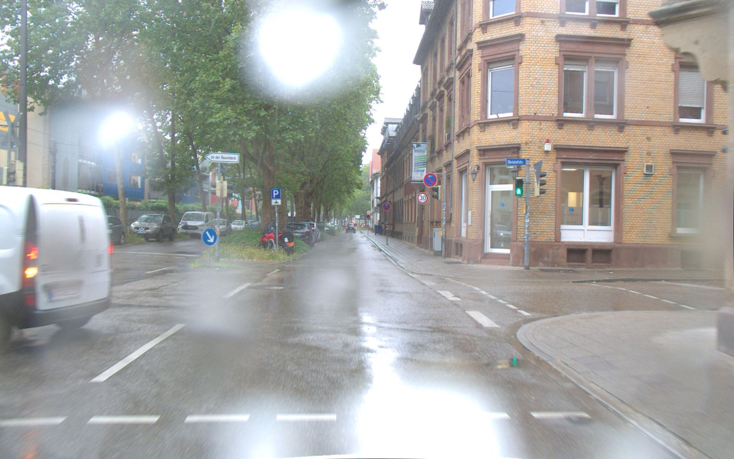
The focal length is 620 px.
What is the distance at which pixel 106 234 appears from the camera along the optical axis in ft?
25.5

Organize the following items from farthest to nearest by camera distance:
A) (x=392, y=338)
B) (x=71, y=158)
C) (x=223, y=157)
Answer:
(x=71, y=158) → (x=223, y=157) → (x=392, y=338)

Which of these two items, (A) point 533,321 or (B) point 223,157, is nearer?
(A) point 533,321

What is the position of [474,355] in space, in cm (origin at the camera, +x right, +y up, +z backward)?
(120, -145, -728)

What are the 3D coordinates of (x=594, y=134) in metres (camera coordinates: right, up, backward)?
(7.59, 2.98, -21.17)

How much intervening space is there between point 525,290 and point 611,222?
8328 millimetres

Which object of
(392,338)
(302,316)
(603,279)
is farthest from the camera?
(603,279)

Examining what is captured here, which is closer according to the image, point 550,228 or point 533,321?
point 533,321

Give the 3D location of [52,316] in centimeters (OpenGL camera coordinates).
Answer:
(-351, -94, -676)

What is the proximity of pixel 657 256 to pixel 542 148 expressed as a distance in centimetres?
540

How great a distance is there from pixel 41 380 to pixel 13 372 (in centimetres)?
30

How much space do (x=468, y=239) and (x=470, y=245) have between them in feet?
1.92

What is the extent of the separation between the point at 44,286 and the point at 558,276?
50.0 feet

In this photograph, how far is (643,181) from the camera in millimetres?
21388

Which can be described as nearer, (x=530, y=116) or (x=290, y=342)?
(x=290, y=342)

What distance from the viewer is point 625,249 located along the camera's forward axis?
69.6 ft

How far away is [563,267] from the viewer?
20.7 metres

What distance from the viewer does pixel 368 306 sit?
10795mm

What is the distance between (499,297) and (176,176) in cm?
3397

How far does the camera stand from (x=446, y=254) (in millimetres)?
25909

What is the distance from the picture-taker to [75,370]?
6862 mm

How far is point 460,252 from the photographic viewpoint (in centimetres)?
2417

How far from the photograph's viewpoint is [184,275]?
70.0 ft
